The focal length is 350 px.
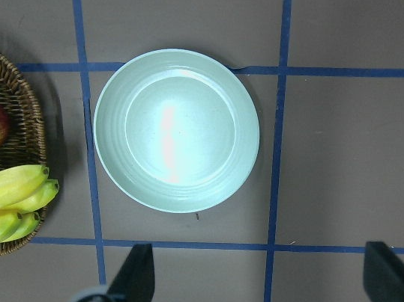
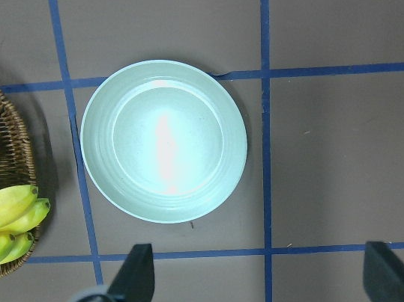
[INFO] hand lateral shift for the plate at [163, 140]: Left 103 mm
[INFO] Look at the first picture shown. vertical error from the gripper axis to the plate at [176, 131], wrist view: Up 23 mm
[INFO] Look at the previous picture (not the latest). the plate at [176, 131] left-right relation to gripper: Left
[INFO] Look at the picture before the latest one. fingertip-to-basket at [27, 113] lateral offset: Left 267 mm
